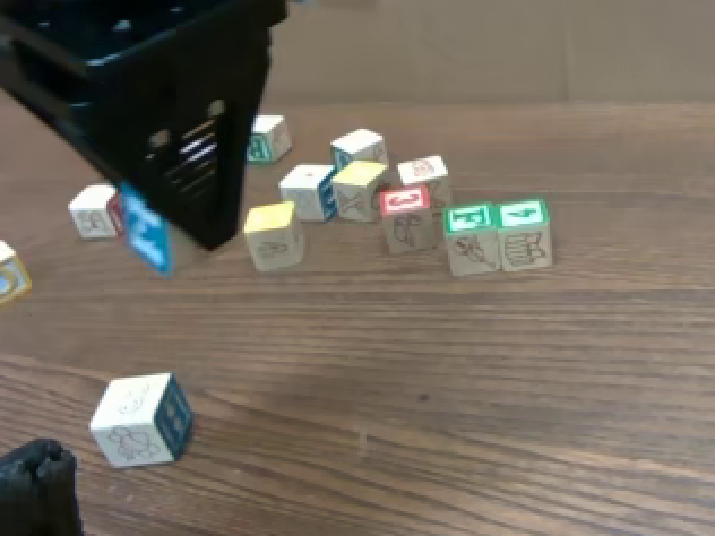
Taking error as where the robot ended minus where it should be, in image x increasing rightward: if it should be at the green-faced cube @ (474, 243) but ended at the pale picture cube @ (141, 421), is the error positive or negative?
negative

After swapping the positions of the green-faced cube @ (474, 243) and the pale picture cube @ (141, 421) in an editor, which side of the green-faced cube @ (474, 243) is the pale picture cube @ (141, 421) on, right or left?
right

